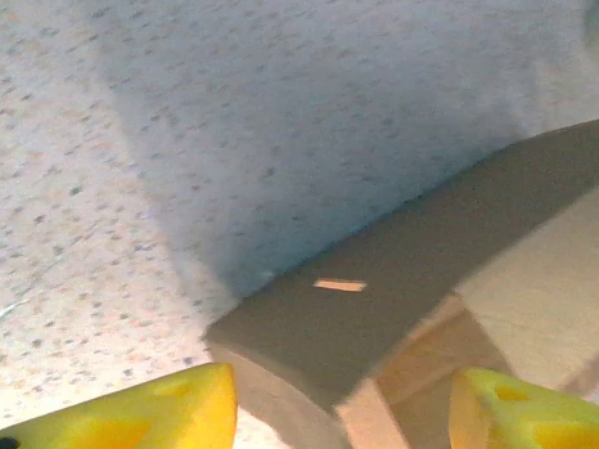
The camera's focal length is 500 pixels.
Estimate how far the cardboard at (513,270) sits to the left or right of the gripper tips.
5.2cm to the right

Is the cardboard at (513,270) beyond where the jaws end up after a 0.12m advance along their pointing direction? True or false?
false

